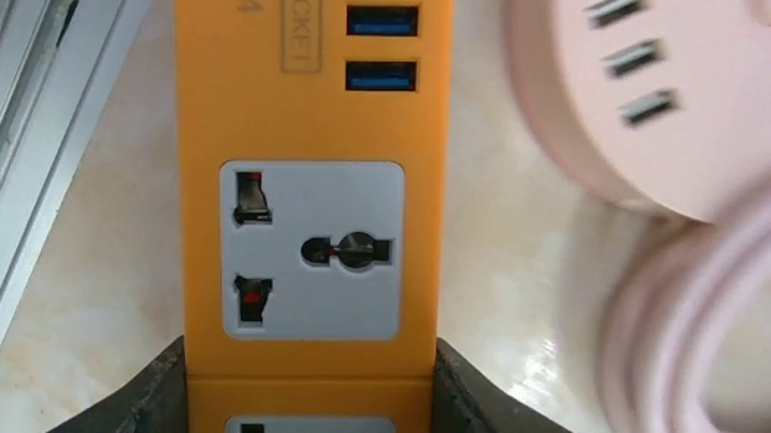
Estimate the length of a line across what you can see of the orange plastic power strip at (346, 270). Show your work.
Real span ≈ 4.7 cm
Edge pixels: (185, 270), (438, 270)
Span in the image = 438 - 185 = 253 px
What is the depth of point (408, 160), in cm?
11.2
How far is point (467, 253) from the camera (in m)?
0.178
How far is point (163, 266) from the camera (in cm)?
17.4
